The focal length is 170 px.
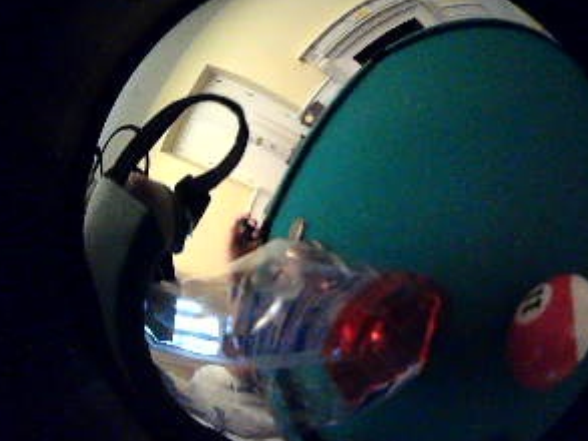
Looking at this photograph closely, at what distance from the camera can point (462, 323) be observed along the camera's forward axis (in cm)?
5.3

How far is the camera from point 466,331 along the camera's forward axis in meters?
0.047

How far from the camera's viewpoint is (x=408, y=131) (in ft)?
0.546

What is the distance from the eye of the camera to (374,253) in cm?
16.0

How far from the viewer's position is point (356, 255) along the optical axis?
0.186 metres

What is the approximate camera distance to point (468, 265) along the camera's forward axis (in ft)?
0.212

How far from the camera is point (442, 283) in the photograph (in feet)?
0.265

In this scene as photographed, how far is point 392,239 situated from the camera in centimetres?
14.3
